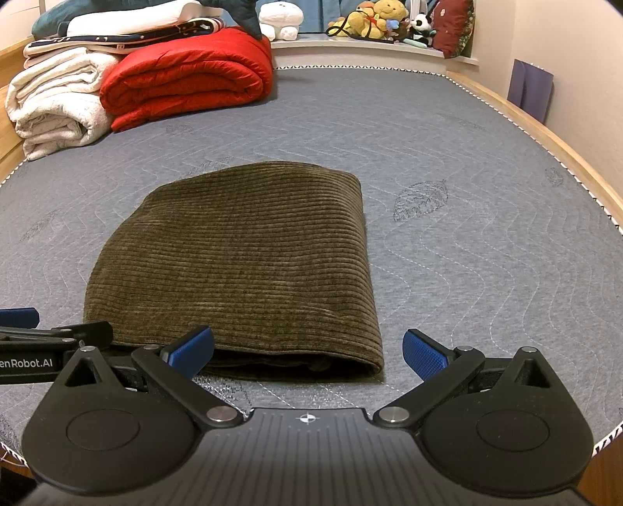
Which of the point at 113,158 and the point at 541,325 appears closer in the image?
the point at 541,325

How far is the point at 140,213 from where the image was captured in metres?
0.34

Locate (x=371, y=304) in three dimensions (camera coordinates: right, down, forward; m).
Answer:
(0.053, 0.035, 0.248)

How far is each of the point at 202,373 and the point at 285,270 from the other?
127 mm

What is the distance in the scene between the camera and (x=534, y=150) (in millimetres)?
583

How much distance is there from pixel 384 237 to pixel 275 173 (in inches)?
6.29

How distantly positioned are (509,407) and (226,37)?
1018 mm

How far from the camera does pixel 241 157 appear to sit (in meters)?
0.54

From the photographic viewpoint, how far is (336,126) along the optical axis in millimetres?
629

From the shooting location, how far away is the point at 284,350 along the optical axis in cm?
20.4

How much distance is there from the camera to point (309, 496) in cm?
3.6

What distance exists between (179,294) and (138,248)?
8.7 centimetres

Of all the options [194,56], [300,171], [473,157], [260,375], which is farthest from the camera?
[194,56]

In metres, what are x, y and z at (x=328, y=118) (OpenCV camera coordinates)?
(0.047, -0.364, 0.666)

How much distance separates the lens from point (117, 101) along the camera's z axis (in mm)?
694

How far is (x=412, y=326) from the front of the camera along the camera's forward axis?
0.921 ft

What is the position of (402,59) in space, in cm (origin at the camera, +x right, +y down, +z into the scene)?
(43.1, -96.1, 107.5)

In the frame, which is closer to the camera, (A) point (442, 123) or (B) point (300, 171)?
(B) point (300, 171)

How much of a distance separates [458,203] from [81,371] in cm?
48.9

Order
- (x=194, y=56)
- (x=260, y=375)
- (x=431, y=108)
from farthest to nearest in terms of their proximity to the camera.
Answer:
1. (x=431, y=108)
2. (x=194, y=56)
3. (x=260, y=375)

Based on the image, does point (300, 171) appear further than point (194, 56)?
No

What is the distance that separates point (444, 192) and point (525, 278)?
199 mm

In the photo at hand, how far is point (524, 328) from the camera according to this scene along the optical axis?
10.34 inches
